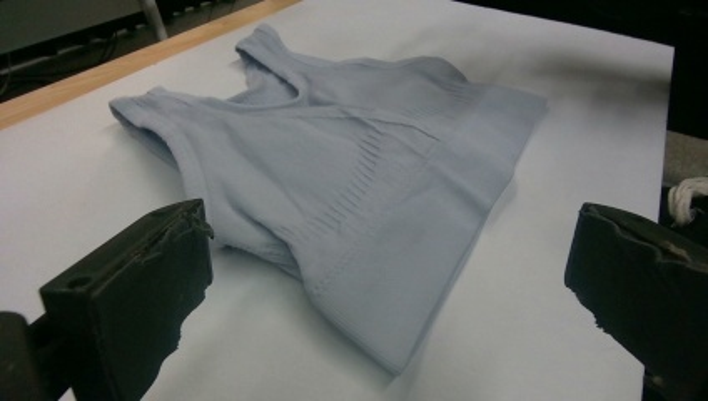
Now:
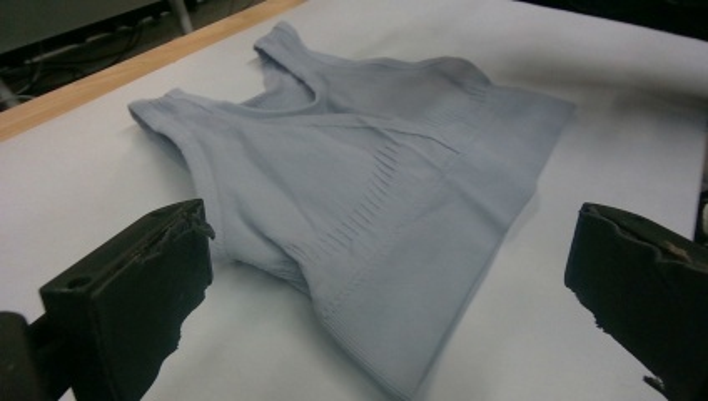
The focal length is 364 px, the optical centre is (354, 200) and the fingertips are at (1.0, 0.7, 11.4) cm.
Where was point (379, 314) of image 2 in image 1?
[369, 291]
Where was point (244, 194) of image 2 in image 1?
[231, 181]
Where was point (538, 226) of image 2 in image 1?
[518, 209]
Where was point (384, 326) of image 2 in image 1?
[374, 302]
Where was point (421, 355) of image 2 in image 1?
[411, 328]
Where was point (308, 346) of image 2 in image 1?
[300, 326]
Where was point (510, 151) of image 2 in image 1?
[488, 140]
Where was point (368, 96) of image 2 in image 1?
[350, 92]
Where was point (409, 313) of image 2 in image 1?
[397, 290]
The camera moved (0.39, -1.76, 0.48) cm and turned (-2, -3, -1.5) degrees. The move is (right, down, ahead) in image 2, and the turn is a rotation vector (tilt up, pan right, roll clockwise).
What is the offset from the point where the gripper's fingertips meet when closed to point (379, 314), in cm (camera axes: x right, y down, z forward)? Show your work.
Match in image 1: (369, 291)
Lens distortion: small
Without the rotation = (369, 291) rotated by (2, 3, 1.5) degrees = (386, 278)
Disparity in y = 278 − 314 = -36 px
Pixels from centre = 278 − 200 = 78 px
Depth = (focal length × move down − pixels from centre × move ahead) / disparity = (364 × (-1.76) − 78 × 0.48) / (-36) = (-640.64 − 37.44) / (-36) = -678.08 / (-36) = 18.8 cm
Right of the camera = (x − centre x) × depth / focal length = (379 − 354) × 18.8 / 364 = 1.3 cm
Down from the camera = (y − centre y) × depth / focal length = (314 − 200) × 18.8 / 364 = 5.9 cm
From the fingertips = (right, down, depth) − fingertips = (1.3, 5.9, 18.8) − (1.0, 0.7, 11.4) = (0.3, 5.2, 7.4) cm
Would the fingertips close on that exact spot? no
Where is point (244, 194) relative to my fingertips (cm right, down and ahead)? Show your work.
Match in image 1: (231, 181)
Lens distortion: small
Without the rotation = (231, 181) rotated by (2, 3, 1.5) degrees = (252, 166)
Disparity in y = 166 − 194 = -28 px
Pixels from centre = 166 − 200 = -34 px
Depth = (focal length × move down − pixels from centre × move ahead) / disparity = (364 × (-1.76) − (-34) × 0.48) / (-28) = (-640.64 − (-16.32)) / (-28) = -624.32 / (-28) = 22.3 cm
Right of the camera = (x − centre x) × depth / focal length = (244 − 354) × 22.3 / 364 = -6.7 cm
Down from the camera = (y − centre y) × depth / focal length = (194 − 200) × 22.3 / 364 = -0.4 cm
From the fingertips = (right, down, depth) − fingertips = (-6.7, -0.4, 22.3) − (1.0, 0.7, 11.4) = (-7.7, -1.1, 10.9) cm
Would the fingertips close on that exact spot? no
